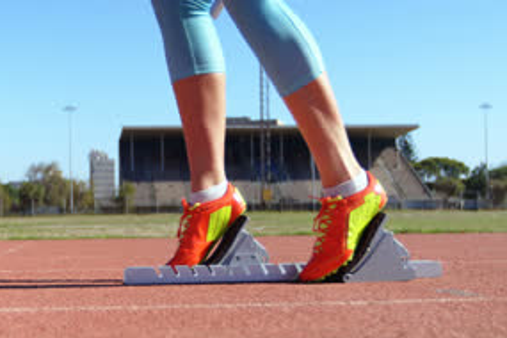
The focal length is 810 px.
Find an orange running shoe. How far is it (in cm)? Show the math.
Location: (342, 230)
Opposite edges: (305, 281), (376, 180)
Apparent size = √((376 - 305)² + (281 - 180)²) = 123 px
True size ≈ 26.1 cm
Depth = focal length × true size / apparent size = 810 × 26.1 / 123 = 171.9 cm
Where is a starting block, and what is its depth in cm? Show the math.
Location: (258, 265)
Opposite edges: (123, 273), (436, 262)
Apparent size = √((436 - 123)² + (273 - 262)²) = 313 px
True size ≈ 67.7 cm
Depth = focal length × true size / apparent size = 810 × 67.7 / 313 = 175.2 cm
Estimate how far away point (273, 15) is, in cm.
172.2
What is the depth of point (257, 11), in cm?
172.7
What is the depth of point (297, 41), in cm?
170.9
